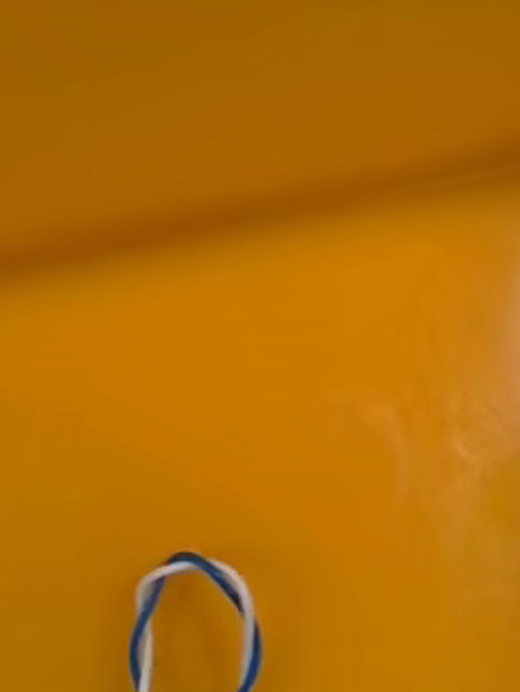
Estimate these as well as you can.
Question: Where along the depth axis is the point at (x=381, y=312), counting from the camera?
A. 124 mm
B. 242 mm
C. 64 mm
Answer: A.

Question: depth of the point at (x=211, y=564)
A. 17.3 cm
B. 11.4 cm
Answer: B.

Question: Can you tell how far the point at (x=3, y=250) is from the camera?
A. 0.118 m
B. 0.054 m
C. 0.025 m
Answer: A.

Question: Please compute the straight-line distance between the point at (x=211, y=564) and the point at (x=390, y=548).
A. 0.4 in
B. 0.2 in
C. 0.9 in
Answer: C.

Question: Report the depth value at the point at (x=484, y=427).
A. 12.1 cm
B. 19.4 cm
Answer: A.

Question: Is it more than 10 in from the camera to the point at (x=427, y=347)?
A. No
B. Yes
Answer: A.

